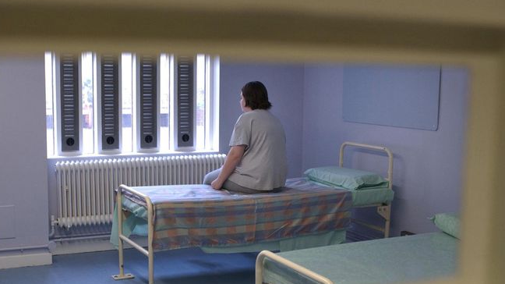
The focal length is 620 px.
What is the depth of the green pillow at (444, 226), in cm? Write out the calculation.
Endpoints: (431, 218), (460, 231)
Real span ≈ 18.7 cm
Span in pixels = √((460 - 431)² + (231 - 218)²) = 32 px
Depth = focal length · real span / span in pixels = 620 · 18.7 / 32 = 362.3 cm
